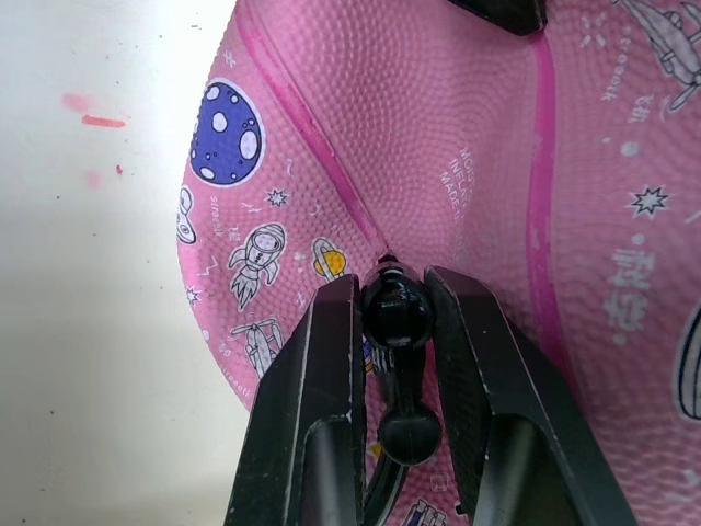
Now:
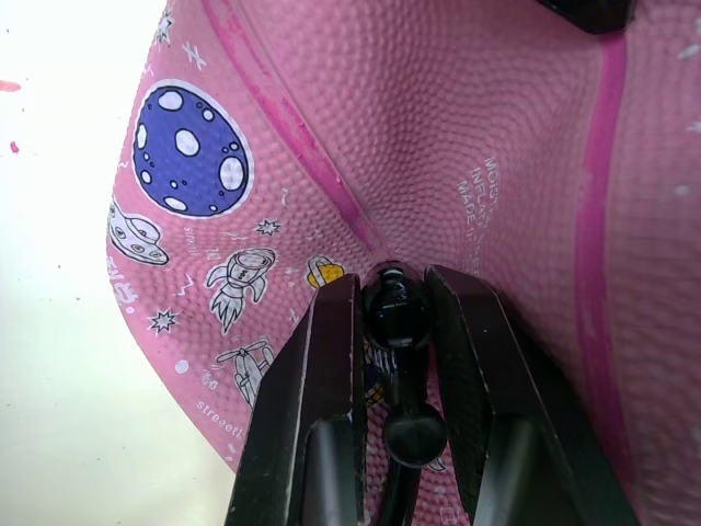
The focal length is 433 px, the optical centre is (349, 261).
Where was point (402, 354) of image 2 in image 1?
moved
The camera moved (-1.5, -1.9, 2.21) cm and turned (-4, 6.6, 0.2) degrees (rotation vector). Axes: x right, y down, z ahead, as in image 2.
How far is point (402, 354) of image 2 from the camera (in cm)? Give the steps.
Same point in image 1: it moved, so can't triangulate
Depth by eye ≈ 9.3 cm
